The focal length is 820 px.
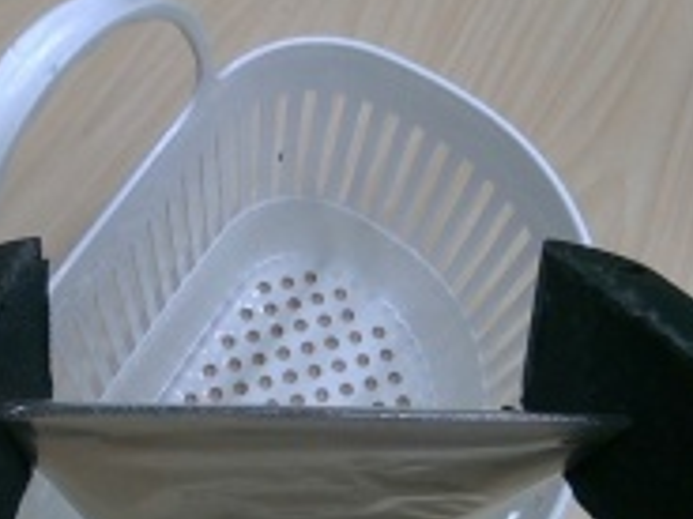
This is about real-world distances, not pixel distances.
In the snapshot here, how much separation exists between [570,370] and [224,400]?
0.183m

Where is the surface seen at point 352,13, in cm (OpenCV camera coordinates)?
(0.1, -10.7, 35.6)

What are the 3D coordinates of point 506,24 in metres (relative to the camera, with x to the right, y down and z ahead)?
(0.067, -0.102, 0.365)

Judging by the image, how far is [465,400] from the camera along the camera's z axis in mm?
265

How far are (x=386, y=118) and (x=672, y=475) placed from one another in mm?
162

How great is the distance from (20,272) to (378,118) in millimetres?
154

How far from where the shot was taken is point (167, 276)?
0.778ft

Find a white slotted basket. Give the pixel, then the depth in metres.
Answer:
(401, 148), 0.236 metres

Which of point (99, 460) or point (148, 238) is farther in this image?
point (148, 238)

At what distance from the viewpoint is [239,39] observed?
342 mm

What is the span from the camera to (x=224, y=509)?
8.2 centimetres

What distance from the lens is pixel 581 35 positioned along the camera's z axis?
36.8cm

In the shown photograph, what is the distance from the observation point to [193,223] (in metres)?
0.234

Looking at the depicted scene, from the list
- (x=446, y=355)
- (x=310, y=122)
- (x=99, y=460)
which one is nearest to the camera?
(x=99, y=460)

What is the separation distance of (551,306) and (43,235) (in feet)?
0.751

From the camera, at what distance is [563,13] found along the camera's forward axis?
37.3cm

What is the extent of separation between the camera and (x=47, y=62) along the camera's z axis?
5.20 inches

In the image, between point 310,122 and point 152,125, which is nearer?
point 310,122

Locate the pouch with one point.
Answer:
(288, 502)
